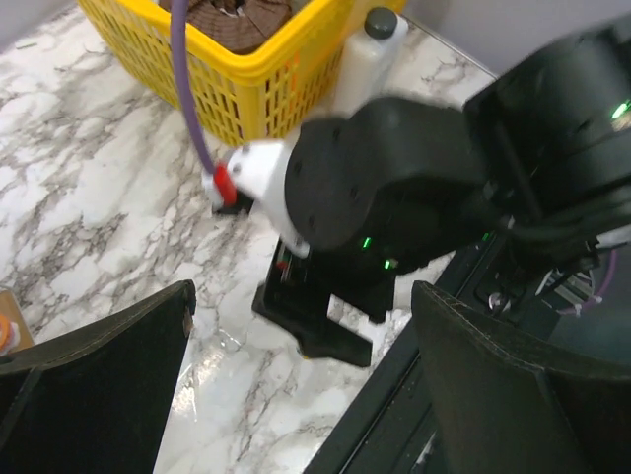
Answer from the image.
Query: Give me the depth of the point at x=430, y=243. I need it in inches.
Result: 8.3 in
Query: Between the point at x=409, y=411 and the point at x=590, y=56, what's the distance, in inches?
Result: 16.6 in
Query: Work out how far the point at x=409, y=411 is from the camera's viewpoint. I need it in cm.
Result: 47.1 cm
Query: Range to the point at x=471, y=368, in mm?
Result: 92 mm
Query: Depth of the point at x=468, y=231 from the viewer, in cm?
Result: 19.7 cm
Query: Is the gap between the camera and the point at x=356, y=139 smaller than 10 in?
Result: Yes
